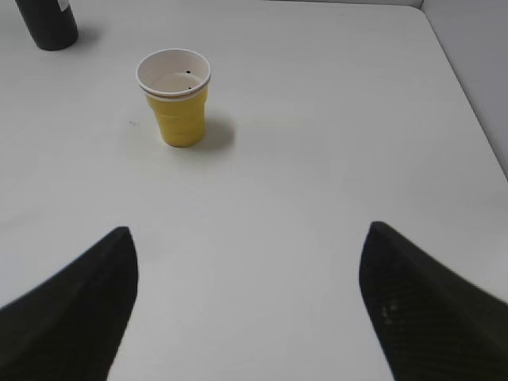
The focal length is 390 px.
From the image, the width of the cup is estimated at 6cm.
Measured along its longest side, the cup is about 10cm.
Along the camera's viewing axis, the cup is 41cm out.
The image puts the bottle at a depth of 48cm.
